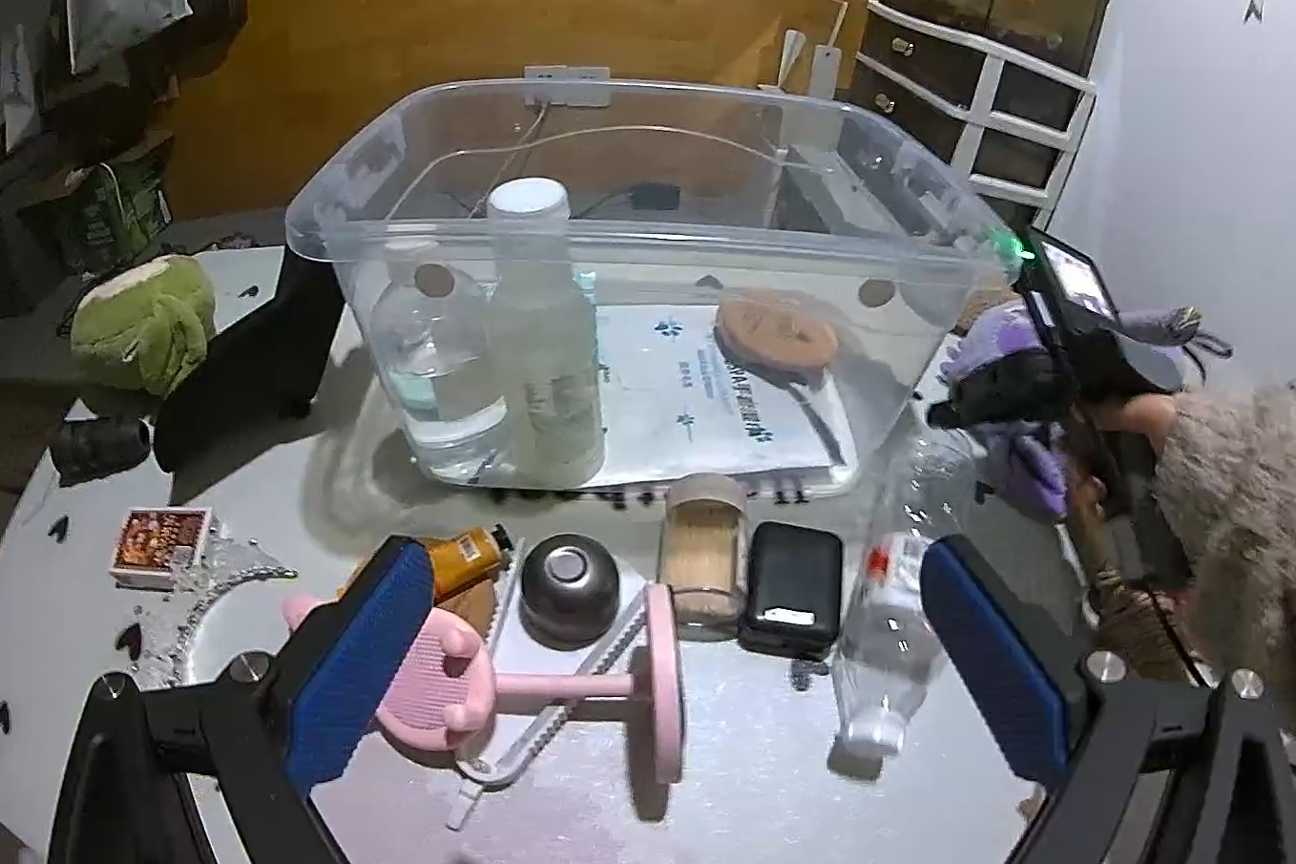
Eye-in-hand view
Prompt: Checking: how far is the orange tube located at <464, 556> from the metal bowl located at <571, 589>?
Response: Approximately 7.0cm.

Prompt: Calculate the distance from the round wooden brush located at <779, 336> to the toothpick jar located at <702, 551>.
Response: Roughly 12.6cm.

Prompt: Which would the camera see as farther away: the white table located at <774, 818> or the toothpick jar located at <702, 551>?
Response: I think the toothpick jar.

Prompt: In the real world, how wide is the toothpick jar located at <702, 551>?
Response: Just about 4.8cm.

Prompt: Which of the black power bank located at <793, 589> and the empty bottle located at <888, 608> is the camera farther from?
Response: The black power bank is further.

